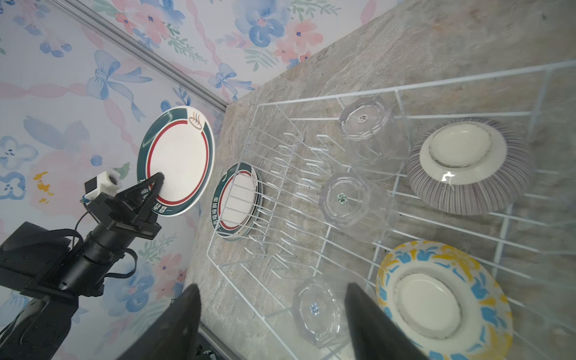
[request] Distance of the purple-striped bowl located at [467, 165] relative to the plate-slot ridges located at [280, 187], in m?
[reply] 0.34
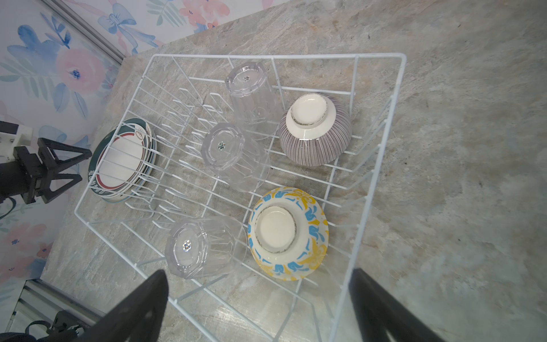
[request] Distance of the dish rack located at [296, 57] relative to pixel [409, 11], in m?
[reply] 0.25
